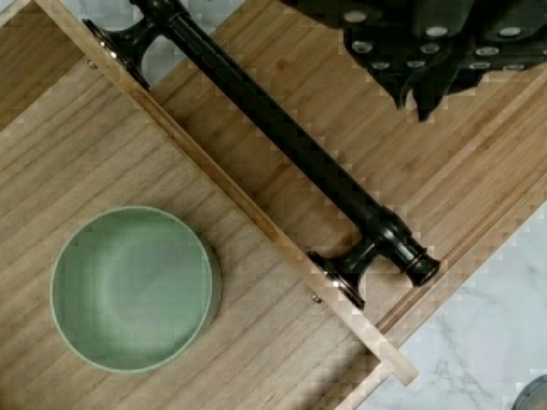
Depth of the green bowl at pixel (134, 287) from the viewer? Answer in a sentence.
In this image, the depth of the green bowl at pixel (134, 287) is roughly 41.4 centimetres.

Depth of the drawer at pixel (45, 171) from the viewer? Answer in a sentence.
In this image, the depth of the drawer at pixel (45, 171) is roughly 44.3 centimetres.

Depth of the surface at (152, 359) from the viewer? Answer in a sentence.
In this image, the depth of the surface at (152, 359) is roughly 38.6 centimetres.

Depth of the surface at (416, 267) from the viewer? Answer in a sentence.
In this image, the depth of the surface at (416, 267) is roughly 34.3 centimetres.

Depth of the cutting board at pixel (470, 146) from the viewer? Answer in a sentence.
In this image, the depth of the cutting board at pixel (470, 146) is roughly 42.4 centimetres.

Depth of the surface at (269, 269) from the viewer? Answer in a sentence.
In this image, the depth of the surface at (269, 269) is roughly 41.2 centimetres.

